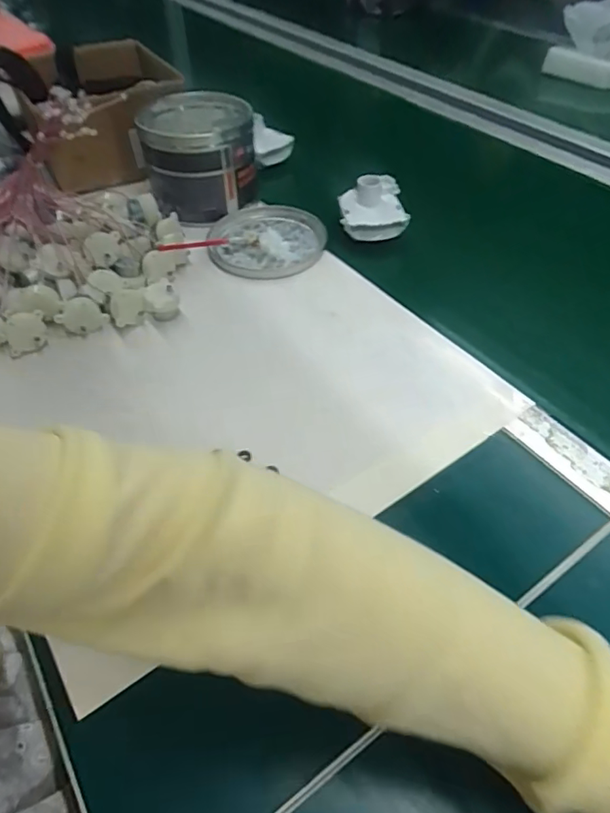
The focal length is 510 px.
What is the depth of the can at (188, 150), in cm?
62.7
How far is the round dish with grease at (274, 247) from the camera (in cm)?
59.6
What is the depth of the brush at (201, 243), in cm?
56.7
